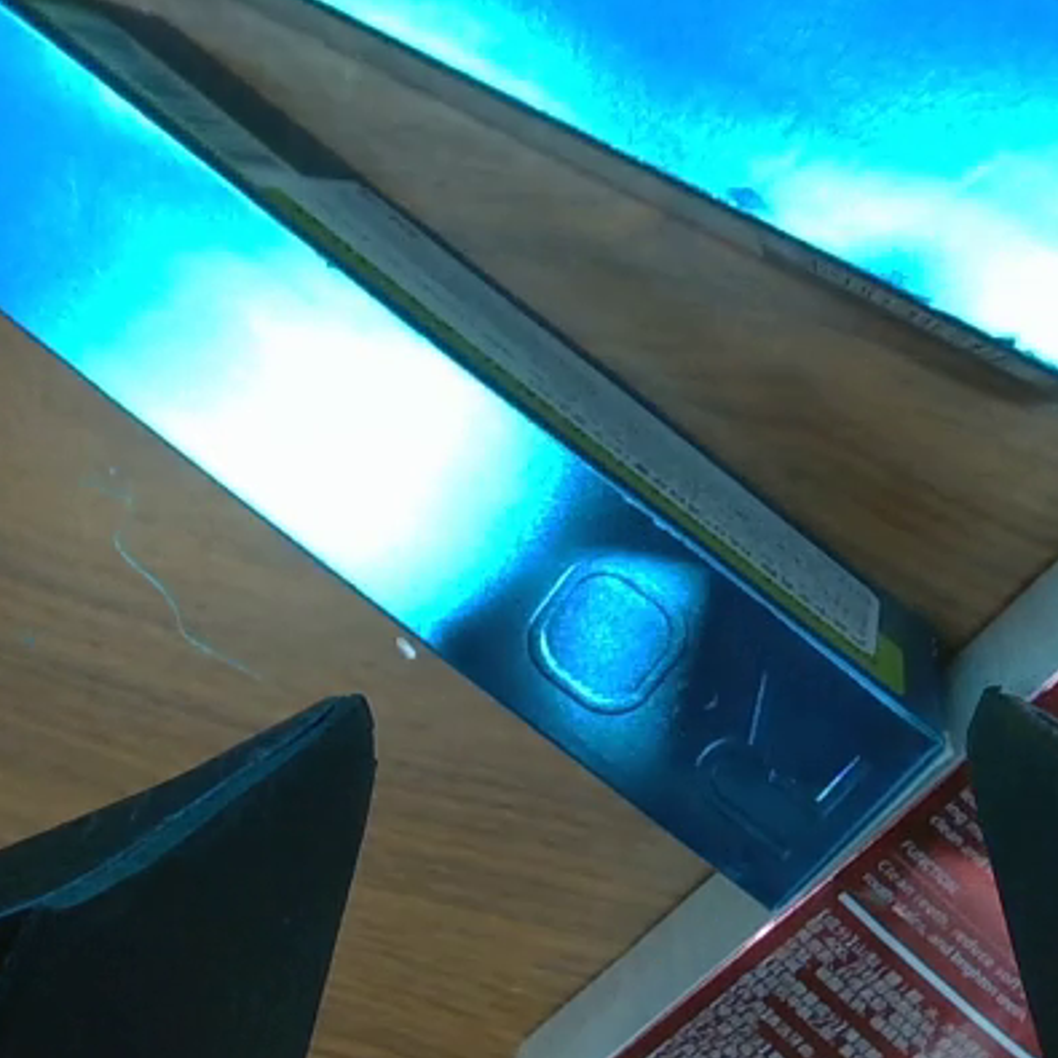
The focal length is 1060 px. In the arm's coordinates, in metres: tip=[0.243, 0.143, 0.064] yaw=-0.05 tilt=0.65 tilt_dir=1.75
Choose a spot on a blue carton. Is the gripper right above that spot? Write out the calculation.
Blue carton: pixel (41, 132)
Where the gripper would land: (678, 696)
Gap right in the picture ≈ -0.092 m
Gap up in the picture ≈ 0.081 m
Picture right, in the arm's axes = (cos(yaw), sin(yaw)) = (cos(-0.05), sin(-0.05)) = (0.999, -0.050)
Picture up, in the arm's axes = (-sin(yaw), cos(yaw)) = (0.050, 0.999)
Move = gap right × picture right + gap up × picture up = -0.092 × (0.999, -0.050) + 0.081 × (0.050, 0.999) = (-0.088, 0.086) m
Goal = tip + move = (0.243, 0.143) + (-0.088, 0.086) = (0.155, 0.229) m
Distance to move = √((-0.088)² + 0.086²) = 0.123 m
Lined up (within 0.02 m)? 0.123 ≥ 0.02, so no
